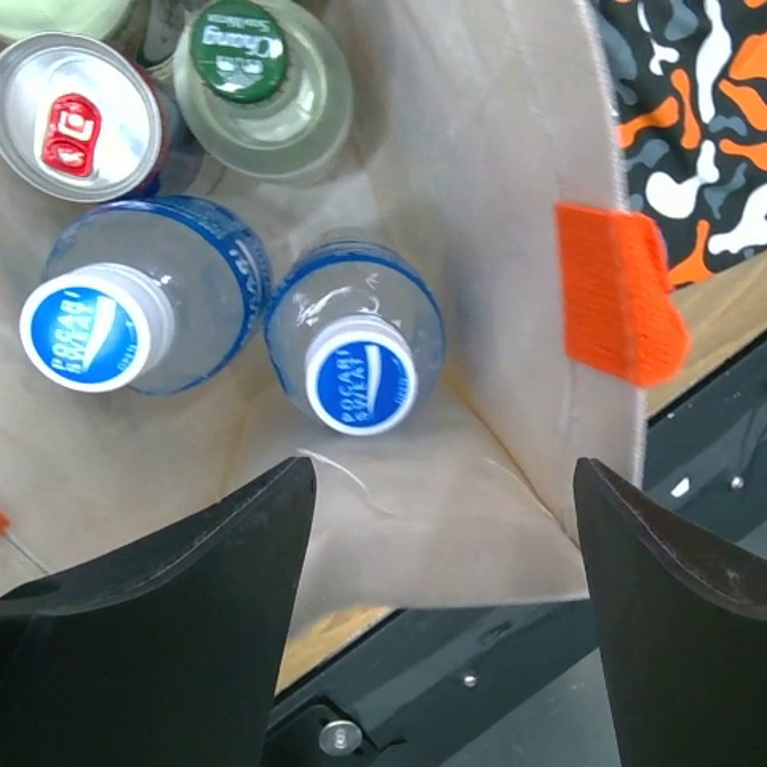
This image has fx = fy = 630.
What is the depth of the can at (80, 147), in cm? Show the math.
True span ≈ 5.1 cm
Edge pixels: (44, 190), (143, 75)
Span in the image = sqrt((143 - 44)^2 + (190 - 75)^2) = 152 px
Depth = focal length * true span / span in the image = 630 * 5.1 / 152 = 21.1 cm
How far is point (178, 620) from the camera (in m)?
0.081
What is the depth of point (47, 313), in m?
0.149
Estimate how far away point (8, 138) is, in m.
0.201
